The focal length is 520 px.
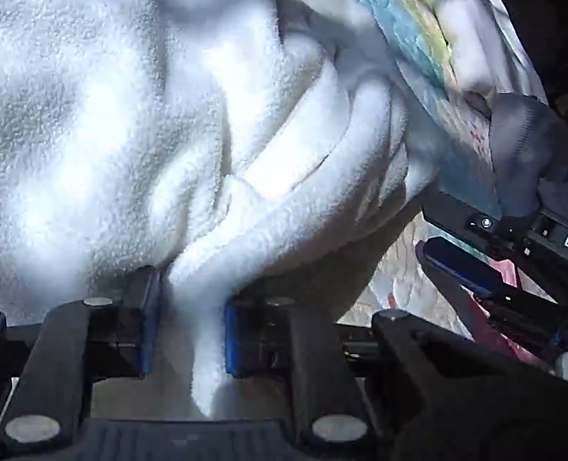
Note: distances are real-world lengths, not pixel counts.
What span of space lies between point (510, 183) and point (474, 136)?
0.184 feet

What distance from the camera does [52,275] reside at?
13.6 cm

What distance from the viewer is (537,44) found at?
1.474 metres

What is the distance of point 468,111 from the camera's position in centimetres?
46.9

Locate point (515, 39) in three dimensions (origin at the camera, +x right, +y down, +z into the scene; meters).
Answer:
(0.332, -0.246, 0.638)

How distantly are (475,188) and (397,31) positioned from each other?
14.7 centimetres

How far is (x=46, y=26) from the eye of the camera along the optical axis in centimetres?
15.1

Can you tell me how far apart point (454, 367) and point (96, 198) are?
11.1cm

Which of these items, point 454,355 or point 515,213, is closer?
point 454,355

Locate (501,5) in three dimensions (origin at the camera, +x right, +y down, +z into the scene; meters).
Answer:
(0.339, -0.315, 0.680)

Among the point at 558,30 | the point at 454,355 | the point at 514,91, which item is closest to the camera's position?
the point at 454,355

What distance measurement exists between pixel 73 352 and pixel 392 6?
1.396 feet

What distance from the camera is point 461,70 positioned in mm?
464

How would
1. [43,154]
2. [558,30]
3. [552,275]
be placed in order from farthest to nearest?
[558,30] → [552,275] → [43,154]

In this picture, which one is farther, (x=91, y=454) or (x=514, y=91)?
(x=514, y=91)

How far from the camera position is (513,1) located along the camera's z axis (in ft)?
4.291

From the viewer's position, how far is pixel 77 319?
95 mm

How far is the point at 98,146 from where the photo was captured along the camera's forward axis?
15.4 centimetres

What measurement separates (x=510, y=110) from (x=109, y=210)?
1.431ft

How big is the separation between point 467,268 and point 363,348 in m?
0.228

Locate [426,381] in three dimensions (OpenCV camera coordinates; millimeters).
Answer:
(23, 24, 79)

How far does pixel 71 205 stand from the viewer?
5.72 inches
